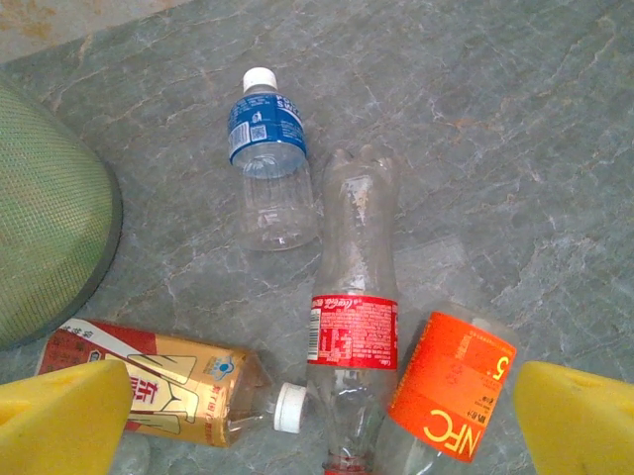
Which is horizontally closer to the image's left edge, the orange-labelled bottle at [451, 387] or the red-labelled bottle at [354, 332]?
The red-labelled bottle.
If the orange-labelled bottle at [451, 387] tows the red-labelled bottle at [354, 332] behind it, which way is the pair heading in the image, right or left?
Right.
